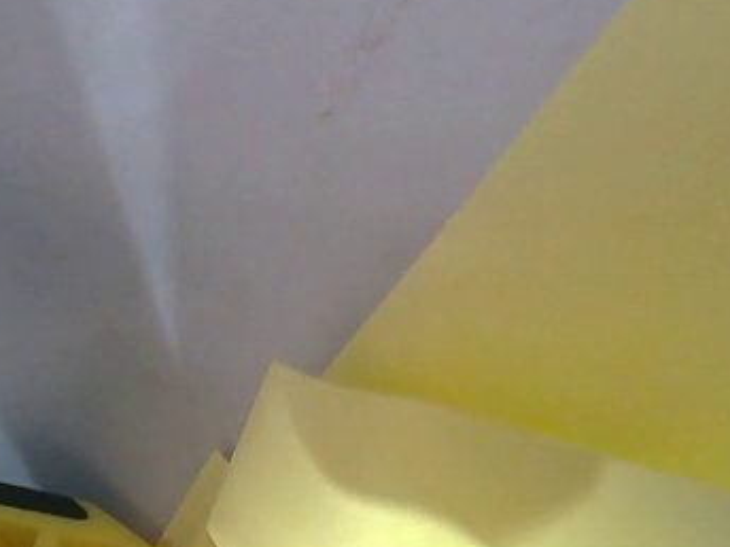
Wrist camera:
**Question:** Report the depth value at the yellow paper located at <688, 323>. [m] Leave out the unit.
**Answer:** 0.097

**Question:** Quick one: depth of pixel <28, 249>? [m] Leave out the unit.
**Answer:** 0.169

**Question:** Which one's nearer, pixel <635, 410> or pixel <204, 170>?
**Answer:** pixel <635, 410>

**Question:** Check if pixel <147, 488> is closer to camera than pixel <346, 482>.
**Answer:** nope

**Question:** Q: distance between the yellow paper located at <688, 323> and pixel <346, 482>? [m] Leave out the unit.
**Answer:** 0.052

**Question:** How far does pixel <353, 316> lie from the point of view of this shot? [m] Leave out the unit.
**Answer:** 0.124

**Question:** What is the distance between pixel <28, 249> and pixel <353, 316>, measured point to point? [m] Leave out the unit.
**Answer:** 0.082

